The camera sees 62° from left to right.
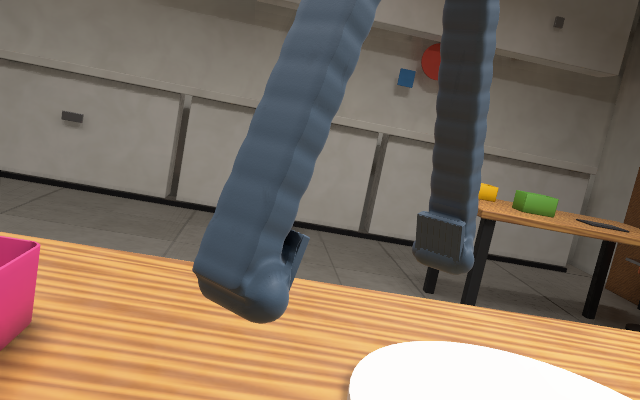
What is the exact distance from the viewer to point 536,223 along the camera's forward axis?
3.05 m

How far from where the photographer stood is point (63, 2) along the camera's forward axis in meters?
5.10

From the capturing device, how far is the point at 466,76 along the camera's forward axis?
364 mm

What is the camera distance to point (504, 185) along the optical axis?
5.38 meters

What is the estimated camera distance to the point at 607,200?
18.609 feet

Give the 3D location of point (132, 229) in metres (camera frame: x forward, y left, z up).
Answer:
(3.988, 1.400, -0.220)

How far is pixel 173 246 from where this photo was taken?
376.2 centimetres

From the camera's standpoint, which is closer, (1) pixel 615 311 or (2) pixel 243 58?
(1) pixel 615 311

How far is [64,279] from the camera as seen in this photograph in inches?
31.04

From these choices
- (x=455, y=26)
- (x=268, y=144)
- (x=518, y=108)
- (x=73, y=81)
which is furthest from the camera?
(x=518, y=108)

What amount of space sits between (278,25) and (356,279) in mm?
2839

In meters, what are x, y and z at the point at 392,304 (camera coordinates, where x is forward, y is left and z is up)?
(0.971, -0.132, -0.190)

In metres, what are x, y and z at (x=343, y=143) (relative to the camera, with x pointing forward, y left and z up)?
(5.149, -0.227, 0.545)

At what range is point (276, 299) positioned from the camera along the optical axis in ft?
0.77

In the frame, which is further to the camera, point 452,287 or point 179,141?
point 179,141

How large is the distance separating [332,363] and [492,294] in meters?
3.75

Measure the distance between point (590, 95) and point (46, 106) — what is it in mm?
5491

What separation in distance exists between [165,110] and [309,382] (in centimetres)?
465.0

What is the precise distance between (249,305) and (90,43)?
18.524 feet

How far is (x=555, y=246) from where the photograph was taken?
555.2 centimetres

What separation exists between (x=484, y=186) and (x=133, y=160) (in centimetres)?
318.2

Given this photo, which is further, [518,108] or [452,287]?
[518,108]

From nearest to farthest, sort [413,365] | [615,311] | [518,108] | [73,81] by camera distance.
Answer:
[413,365] < [615,311] < [73,81] < [518,108]
